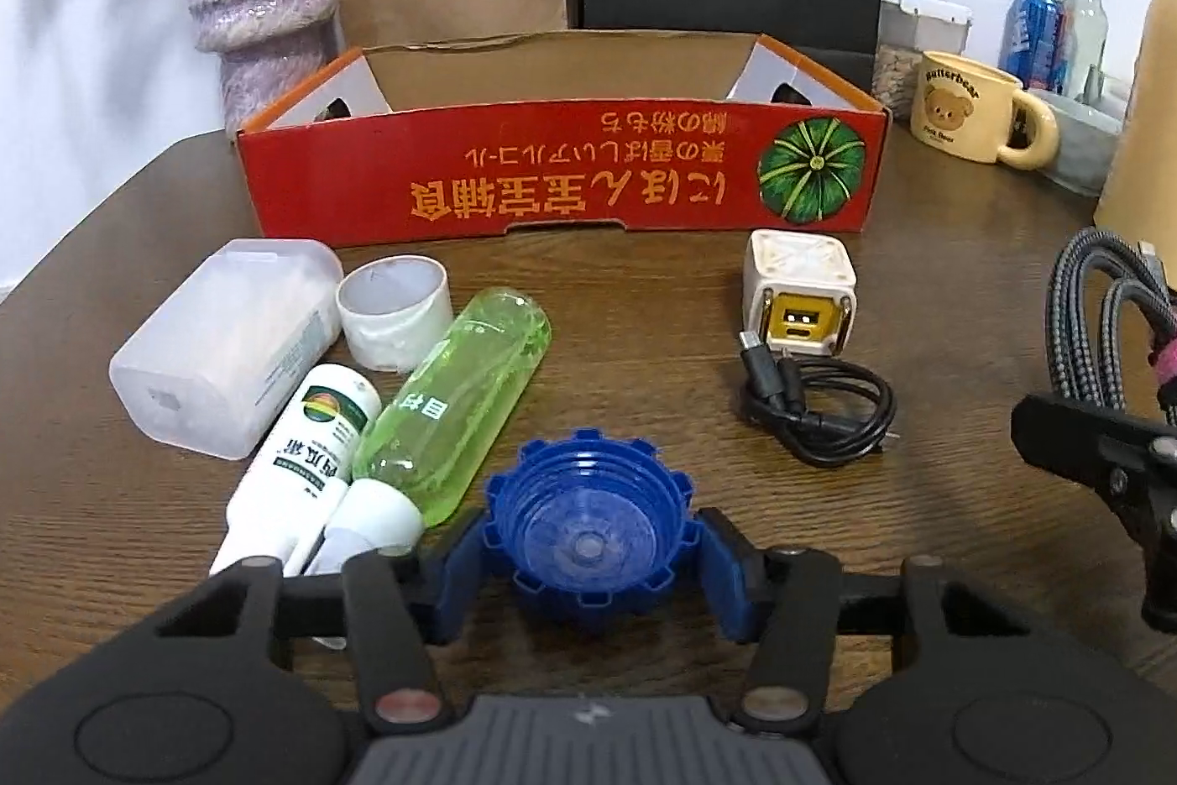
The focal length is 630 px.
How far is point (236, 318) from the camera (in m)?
0.194
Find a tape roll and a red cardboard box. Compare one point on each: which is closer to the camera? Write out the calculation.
Tape roll: at (376, 321), depth ≈ 21.4 cm
Red cardboard box: at (632, 128), depth ≈ 27.3 cm
Comparison: 21.4 < 27.3
Closer to the camera: tape roll
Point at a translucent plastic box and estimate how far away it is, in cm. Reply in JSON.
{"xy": [208, 371], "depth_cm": 17.8}
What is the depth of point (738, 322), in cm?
25.1
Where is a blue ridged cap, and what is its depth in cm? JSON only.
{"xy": [590, 526], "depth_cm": 15.3}
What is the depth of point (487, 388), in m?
0.185
